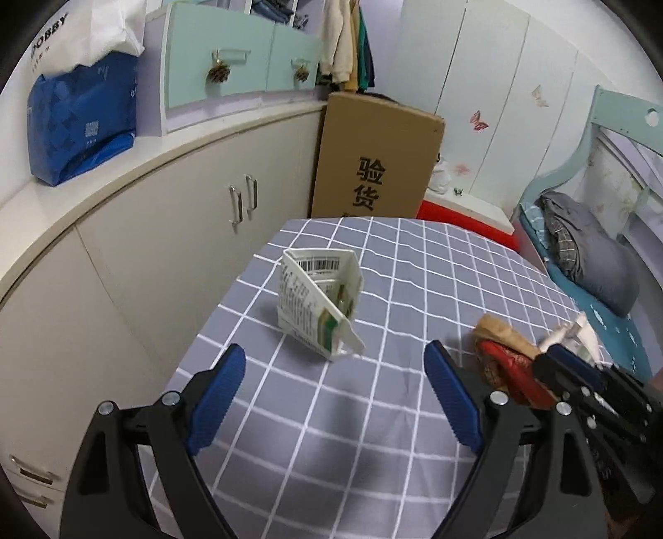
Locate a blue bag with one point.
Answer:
[83, 129]

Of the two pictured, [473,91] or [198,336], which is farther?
[473,91]

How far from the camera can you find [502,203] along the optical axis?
142.9cm

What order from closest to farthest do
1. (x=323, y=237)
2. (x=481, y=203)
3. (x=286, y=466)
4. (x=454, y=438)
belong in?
1. (x=286, y=466)
2. (x=454, y=438)
3. (x=323, y=237)
4. (x=481, y=203)

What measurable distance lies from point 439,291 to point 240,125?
495 mm

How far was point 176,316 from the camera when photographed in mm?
456

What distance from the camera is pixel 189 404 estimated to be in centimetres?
6.7

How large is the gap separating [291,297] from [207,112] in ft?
1.807

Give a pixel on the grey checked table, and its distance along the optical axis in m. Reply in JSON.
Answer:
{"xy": [373, 435], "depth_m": 0.146}

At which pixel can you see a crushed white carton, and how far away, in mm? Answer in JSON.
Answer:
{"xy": [317, 305], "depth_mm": 139}

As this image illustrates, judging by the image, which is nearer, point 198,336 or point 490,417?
point 490,417

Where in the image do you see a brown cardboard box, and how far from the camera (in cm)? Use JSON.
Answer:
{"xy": [375, 156], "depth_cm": 86.9}

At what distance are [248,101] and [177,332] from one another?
0.617 metres

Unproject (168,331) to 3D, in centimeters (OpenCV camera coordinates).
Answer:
(-34.0, 11.1, 43.8)

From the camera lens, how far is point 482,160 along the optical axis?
130.4 cm

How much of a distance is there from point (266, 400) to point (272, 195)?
26.65 inches

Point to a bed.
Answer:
[589, 257]

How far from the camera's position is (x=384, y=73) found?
1.128 meters

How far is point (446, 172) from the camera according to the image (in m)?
1.271

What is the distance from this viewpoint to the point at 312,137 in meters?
0.844

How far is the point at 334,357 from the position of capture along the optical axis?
183mm

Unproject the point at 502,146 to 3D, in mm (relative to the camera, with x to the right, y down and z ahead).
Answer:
(1065, -825, 1192)
